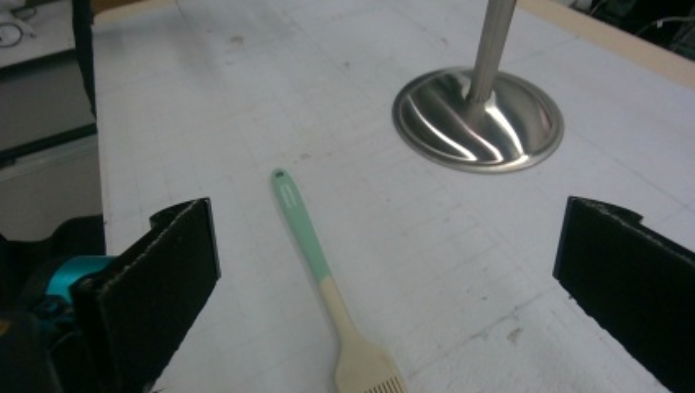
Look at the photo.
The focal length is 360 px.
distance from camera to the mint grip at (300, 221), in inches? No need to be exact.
10 in
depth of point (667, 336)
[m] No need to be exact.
0.06 m
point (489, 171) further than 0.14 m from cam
yes
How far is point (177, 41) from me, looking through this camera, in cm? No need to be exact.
45 cm
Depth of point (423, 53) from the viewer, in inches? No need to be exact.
16 in
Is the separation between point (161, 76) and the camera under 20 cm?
no
